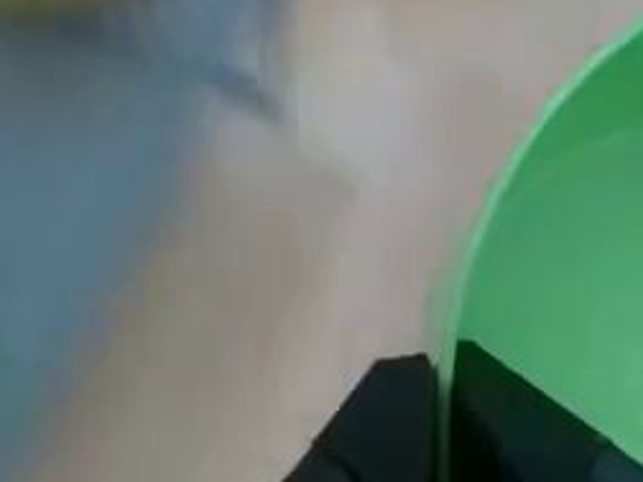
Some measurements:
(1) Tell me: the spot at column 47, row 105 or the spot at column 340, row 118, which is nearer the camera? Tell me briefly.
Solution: The spot at column 47, row 105 is closer to the camera.
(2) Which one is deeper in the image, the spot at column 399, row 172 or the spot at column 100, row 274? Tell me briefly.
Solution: The spot at column 399, row 172, by depth.
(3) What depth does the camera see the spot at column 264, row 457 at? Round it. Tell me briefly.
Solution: Close to 16in.
